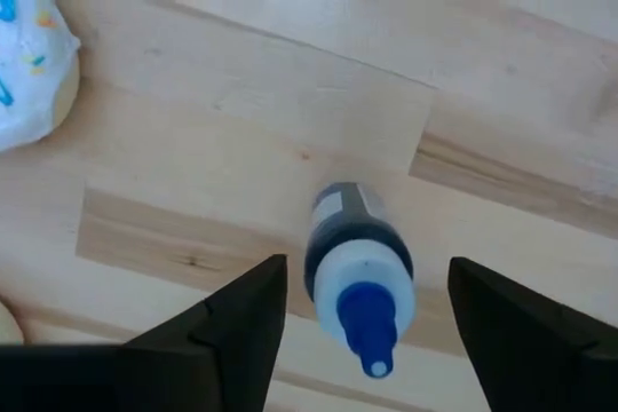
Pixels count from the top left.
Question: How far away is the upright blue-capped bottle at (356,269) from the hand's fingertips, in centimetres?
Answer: 1.3 centimetres

